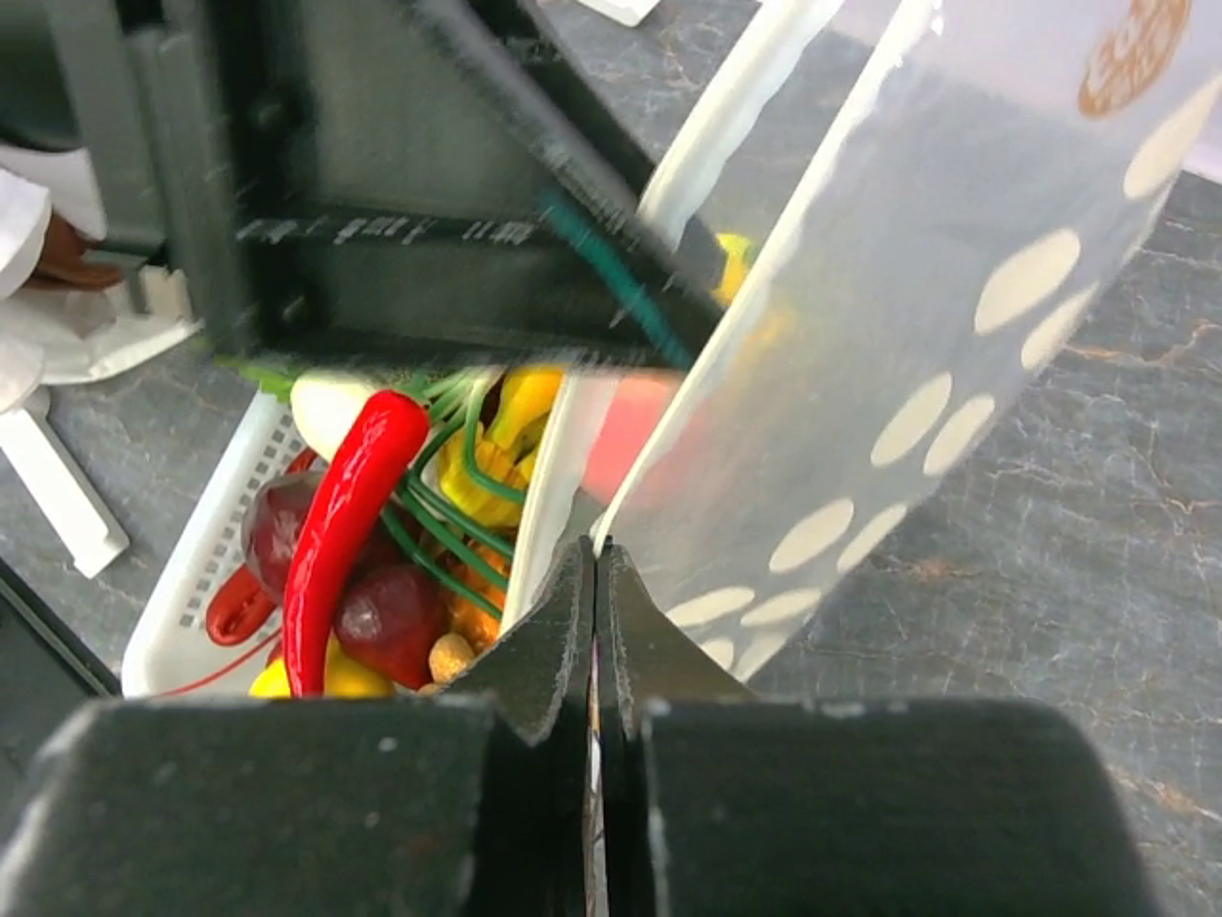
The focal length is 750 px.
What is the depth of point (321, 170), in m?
0.12
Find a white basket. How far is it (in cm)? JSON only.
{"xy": [172, 650], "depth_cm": 40.6}
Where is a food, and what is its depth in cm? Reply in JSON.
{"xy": [392, 616], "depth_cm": 34.0}
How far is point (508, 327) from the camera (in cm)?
13.1
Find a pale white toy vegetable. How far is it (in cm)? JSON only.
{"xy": [329, 400], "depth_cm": 40.0}
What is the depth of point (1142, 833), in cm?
39.1
